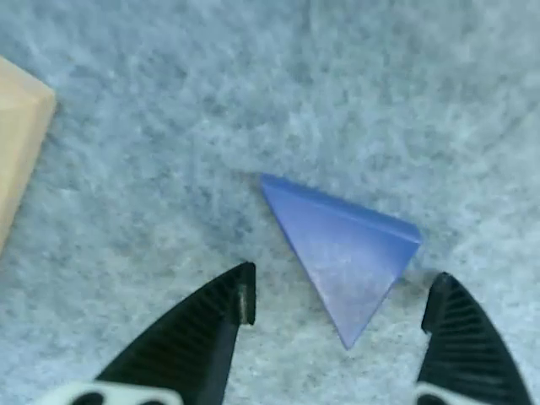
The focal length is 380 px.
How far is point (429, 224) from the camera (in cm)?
11.3
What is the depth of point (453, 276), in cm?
11.5
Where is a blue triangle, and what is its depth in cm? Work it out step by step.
Pixel: (353, 249)
Edge pixels: (302, 263), (390, 216)
Apparent span = sqrt((390 - 302)^2 + (263 - 216)^2) = 100 px
True span: about 2.9 cm
Distance = focal length * true span / apparent span = 380 * 2.9 / 100 = 11.0 cm
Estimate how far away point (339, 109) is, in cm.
9.9
